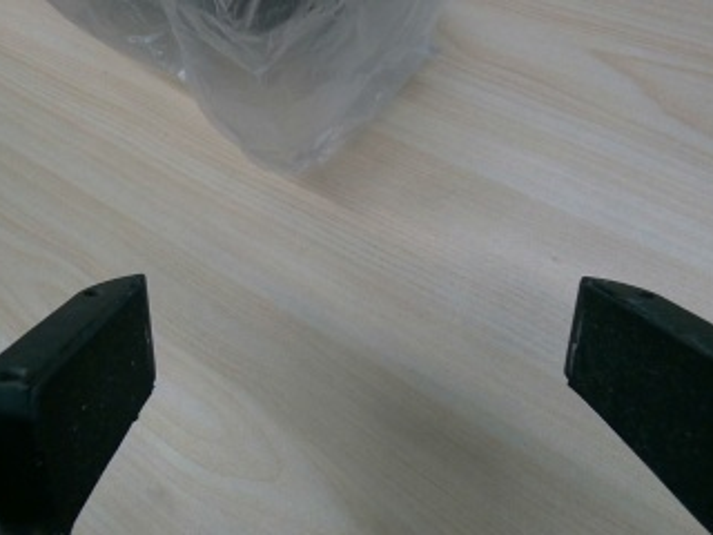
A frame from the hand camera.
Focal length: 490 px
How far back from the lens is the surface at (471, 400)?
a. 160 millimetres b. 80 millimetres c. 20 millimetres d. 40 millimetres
a
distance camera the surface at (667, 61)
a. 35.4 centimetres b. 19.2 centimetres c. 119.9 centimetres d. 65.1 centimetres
b
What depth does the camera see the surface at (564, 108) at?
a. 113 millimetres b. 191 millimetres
b
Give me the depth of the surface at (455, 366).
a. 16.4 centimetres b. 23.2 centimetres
a
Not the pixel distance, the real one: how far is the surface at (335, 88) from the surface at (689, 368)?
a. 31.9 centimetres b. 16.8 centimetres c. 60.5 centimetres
b
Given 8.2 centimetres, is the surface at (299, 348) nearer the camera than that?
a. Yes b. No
b
